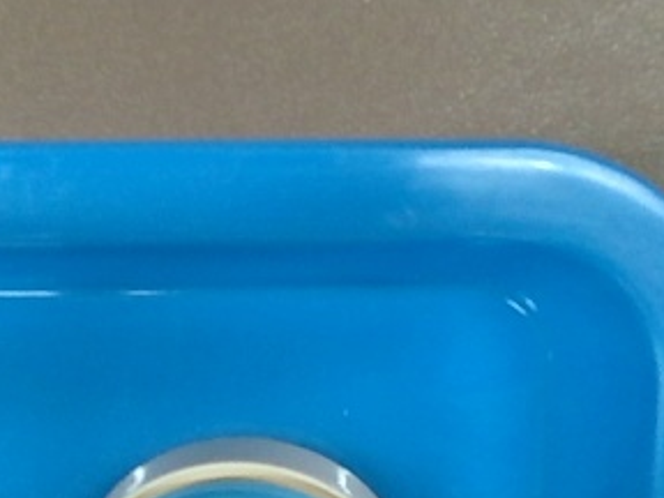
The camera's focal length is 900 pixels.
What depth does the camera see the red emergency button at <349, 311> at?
This photo doesn't show any red emergency button.
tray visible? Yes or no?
yes
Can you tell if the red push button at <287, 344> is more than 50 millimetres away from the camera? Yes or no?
The camera can't see the red push button from here.
